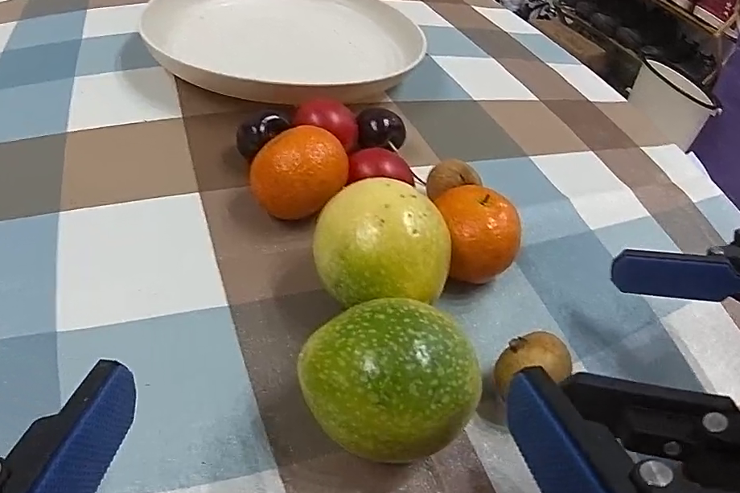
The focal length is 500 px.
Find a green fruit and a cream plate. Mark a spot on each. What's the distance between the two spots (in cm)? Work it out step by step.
Green fruit: pixel (392, 384), depth: about 12.0 cm
Cream plate: pixel (266, 39), depth: about 34.0 cm
Gap across the image: about 18.6 cm
Depth gap = 34.0 - 12.0 = 22.0 cm
Total distance = sqrt(gap across the image^2 + depth gap^2) = sqrt(18.6^2 + 22.0^2) = 28.8 cm
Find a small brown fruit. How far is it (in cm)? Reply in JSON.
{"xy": [539, 347], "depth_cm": 15.4}
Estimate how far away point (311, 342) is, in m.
0.136
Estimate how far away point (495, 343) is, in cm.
18.4
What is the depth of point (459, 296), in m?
0.199
